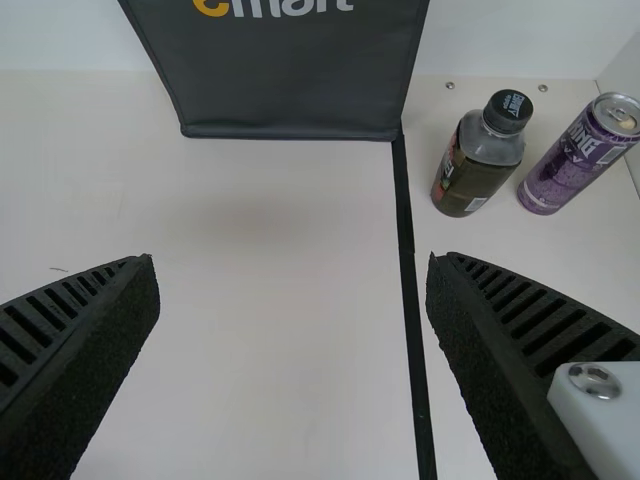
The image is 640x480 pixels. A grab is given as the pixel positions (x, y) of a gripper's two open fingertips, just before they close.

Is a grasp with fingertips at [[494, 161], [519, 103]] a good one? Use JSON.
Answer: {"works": true}

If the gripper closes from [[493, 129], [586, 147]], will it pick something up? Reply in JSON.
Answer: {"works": false, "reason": "finger_hits_object"}

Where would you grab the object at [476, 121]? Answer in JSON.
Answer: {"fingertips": [[451, 116], [543, 133]]}

